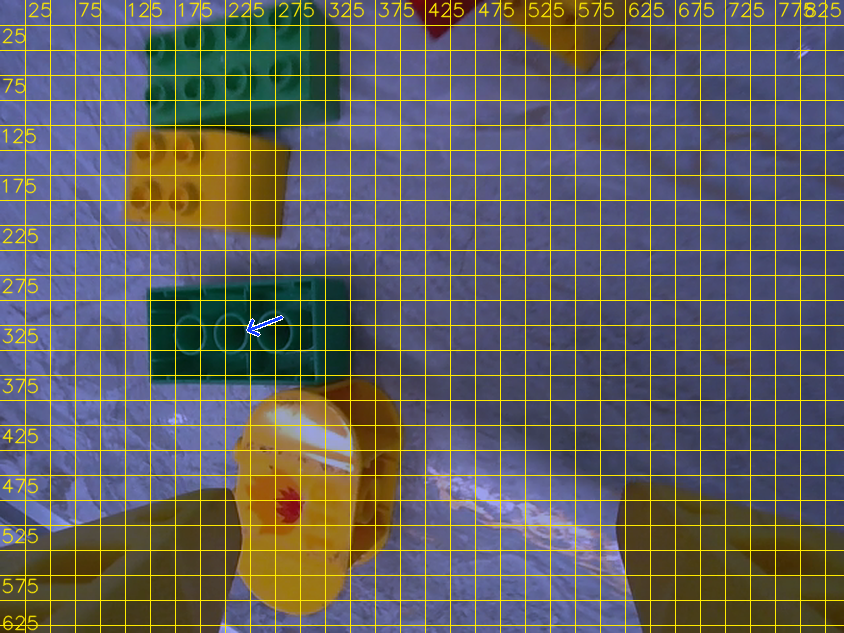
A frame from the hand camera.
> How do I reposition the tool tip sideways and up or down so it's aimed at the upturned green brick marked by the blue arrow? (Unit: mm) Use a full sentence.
Depth aside, aligning with the upturned green brick marked by the blue arrow needs a move of 55 mm left and 1 mm up.
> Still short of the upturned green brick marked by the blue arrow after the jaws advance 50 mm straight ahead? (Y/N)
Y
